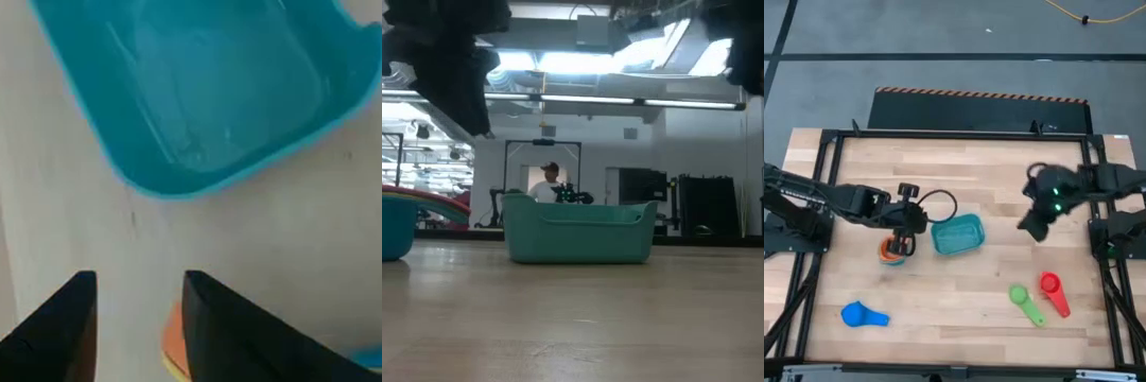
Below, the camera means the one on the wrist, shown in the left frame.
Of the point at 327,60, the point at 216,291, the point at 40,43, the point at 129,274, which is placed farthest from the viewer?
the point at 40,43

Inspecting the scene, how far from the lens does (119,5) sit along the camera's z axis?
0.257 meters

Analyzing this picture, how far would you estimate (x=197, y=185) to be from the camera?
20.8cm

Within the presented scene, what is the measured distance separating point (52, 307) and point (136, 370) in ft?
0.574

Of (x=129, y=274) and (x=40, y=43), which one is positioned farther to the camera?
(x=40, y=43)

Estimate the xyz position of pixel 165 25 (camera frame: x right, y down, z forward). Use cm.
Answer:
(-1.4, -8.3, 25.3)

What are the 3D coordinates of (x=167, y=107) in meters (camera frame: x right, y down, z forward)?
(-0.013, -0.041, 0.248)

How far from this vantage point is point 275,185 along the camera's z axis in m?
0.239

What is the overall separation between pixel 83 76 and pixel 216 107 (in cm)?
6.7

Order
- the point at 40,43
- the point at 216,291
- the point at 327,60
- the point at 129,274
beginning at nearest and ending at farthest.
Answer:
1. the point at 216,291
2. the point at 327,60
3. the point at 129,274
4. the point at 40,43

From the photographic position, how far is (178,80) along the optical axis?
0.249 metres

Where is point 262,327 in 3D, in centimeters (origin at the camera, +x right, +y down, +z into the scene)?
(1.1, 2.1, 8.1)

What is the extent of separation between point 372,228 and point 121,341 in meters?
0.126

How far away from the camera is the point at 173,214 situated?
0.246 m

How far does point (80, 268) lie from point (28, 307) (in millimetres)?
38

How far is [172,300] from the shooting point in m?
0.242

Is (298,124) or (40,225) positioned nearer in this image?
(298,124)

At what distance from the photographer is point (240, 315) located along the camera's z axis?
0.279 feet

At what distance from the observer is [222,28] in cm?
24.7

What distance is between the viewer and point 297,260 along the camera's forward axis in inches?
9.22

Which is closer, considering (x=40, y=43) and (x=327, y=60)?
(x=327, y=60)

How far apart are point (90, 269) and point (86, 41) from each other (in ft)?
0.375

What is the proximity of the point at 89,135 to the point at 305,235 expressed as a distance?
0.384 feet
